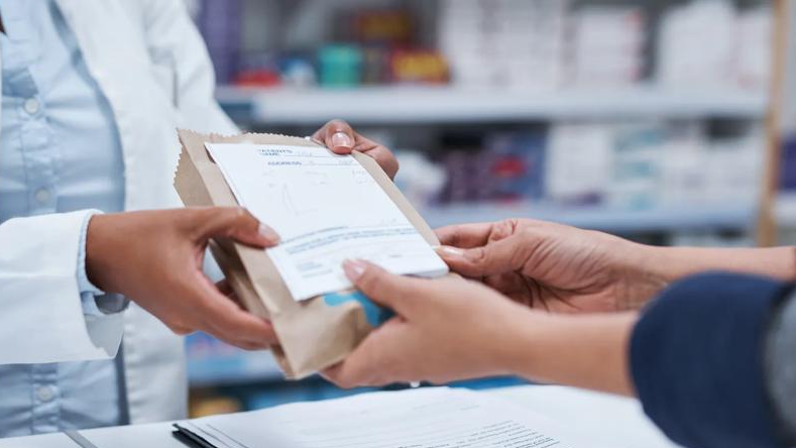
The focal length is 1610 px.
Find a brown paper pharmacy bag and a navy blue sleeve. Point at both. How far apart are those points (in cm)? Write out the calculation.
Brown paper pharmacy bag: pixel (260, 276), depth ≈ 100.6 cm
Navy blue sleeve: pixel (712, 368), depth ≈ 84.7 cm
Gap across the image ≈ 25.0 cm
Depth gap = 100.6 - 84.7 = 15.9 cm
Total distance = √(gap across the image² + depth gap²) = √(25.0² + 15.9²) = 29.6 cm
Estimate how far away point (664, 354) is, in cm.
86.6
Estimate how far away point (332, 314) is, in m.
0.997
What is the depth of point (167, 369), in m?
1.377
